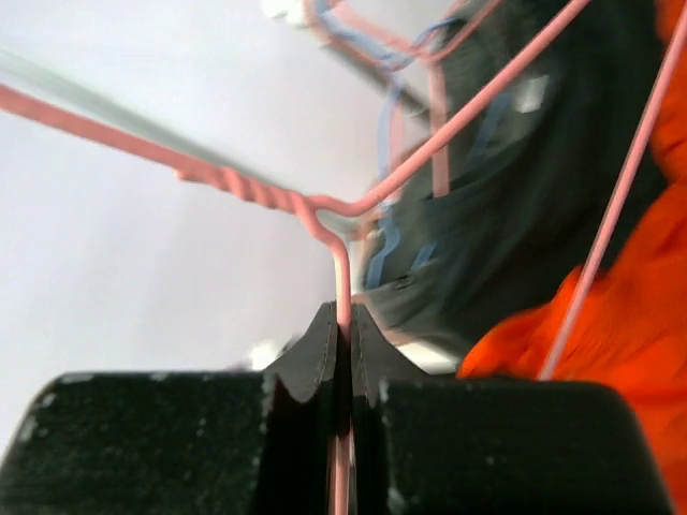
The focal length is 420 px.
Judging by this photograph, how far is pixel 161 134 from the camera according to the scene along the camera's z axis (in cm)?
93.3

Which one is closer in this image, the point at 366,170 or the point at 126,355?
the point at 126,355

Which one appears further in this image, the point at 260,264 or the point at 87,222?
the point at 260,264

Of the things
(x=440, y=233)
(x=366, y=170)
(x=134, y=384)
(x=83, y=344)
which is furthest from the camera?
(x=366, y=170)

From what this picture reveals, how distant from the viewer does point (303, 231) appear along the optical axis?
110.0cm

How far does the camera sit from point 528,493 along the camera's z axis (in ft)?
0.093

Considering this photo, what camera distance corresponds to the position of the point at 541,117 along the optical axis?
364 millimetres

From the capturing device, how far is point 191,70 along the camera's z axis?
798 mm

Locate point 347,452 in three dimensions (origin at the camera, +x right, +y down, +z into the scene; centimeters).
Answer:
(0.0, 3.8, 8.3)

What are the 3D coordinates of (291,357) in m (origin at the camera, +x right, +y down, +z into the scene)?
(-0.012, 0.021, 0.091)

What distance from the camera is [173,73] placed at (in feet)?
2.671

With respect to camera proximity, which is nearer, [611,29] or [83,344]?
[611,29]

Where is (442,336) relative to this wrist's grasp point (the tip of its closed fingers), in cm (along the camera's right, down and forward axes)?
(8.7, 5.3, 23.4)

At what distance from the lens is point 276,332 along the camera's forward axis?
993 millimetres

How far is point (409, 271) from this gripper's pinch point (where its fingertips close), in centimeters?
24.4

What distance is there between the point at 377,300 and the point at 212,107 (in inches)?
27.15

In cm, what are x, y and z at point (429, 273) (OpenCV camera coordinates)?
(7.2, 1.2, 37.3)

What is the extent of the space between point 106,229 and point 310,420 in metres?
0.912

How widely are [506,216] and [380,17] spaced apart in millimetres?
447

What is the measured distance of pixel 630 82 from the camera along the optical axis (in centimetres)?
37.1

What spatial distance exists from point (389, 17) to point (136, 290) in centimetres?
67.6

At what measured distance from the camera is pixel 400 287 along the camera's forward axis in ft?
1.264

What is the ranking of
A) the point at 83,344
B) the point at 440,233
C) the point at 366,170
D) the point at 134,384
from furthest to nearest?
the point at 366,170 → the point at 83,344 → the point at 440,233 → the point at 134,384

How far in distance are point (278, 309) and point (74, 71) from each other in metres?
0.654

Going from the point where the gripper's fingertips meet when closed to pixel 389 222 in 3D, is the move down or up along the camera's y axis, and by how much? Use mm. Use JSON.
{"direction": "up", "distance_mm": 51}

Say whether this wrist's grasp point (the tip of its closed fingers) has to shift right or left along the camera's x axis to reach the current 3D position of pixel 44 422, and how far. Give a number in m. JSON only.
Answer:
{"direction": "left", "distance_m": 0.022}
